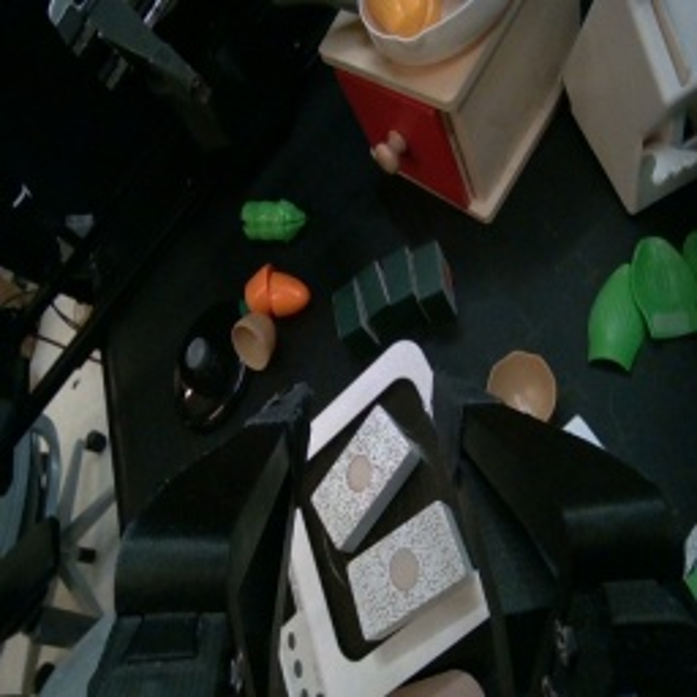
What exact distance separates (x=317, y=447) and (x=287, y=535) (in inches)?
8.88

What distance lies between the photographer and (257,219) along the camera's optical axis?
469 millimetres

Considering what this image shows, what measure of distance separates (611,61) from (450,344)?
174 millimetres

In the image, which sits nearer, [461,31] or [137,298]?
[461,31]

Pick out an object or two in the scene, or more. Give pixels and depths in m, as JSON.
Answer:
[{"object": "bowl", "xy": [436, 23], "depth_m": 0.273}]

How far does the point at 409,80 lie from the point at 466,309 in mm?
137

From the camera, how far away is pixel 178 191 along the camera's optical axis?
59.5cm

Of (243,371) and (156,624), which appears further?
(243,371)

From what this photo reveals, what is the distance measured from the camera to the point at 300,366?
41.5 centimetres

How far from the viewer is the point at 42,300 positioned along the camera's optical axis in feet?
2.382

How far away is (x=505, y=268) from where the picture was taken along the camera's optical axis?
34.0 centimetres

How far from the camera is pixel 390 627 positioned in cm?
25.6

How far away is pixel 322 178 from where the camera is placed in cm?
47.7

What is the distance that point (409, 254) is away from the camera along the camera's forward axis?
34.4 cm

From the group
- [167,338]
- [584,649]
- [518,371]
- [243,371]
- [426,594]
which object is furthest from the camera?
[167,338]

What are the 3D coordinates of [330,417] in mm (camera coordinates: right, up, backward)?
(-13, -41, -340)

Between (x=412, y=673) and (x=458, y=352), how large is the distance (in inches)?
6.86

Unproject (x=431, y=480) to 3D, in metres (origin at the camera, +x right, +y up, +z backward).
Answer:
(0.057, -0.066, -0.288)
